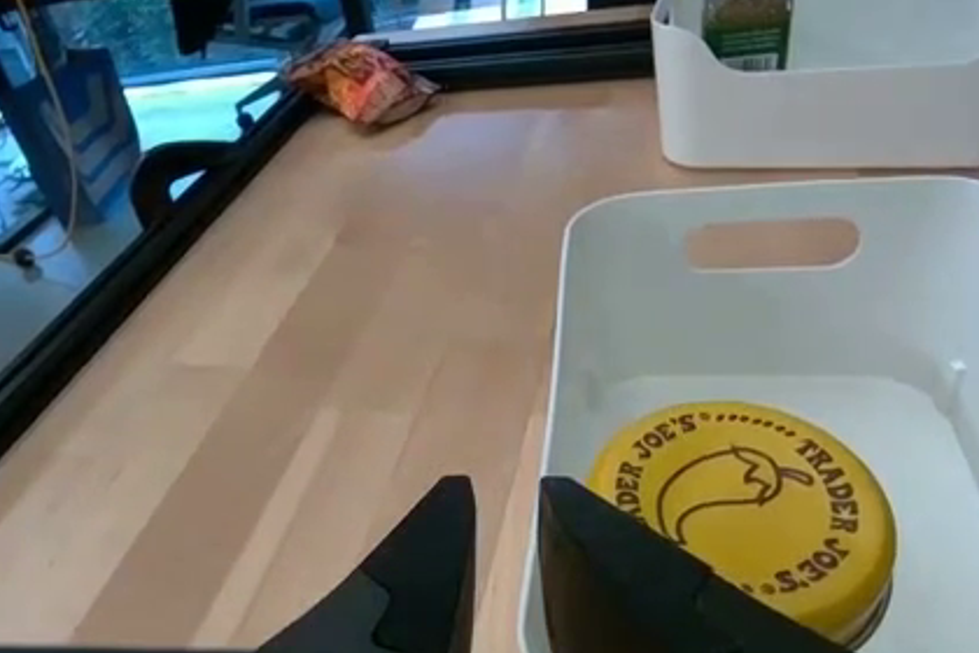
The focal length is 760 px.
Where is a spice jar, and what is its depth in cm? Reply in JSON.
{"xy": [747, 1], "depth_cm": 39.4}
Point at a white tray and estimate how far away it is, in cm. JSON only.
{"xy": [933, 47], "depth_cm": 46.6}
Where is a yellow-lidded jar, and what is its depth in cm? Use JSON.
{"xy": [737, 479], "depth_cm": 12.9}
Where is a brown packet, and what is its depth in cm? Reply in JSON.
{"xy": [348, 73], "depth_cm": 59.3}
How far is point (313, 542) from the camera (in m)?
0.280
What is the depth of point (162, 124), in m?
3.103
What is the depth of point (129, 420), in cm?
35.4
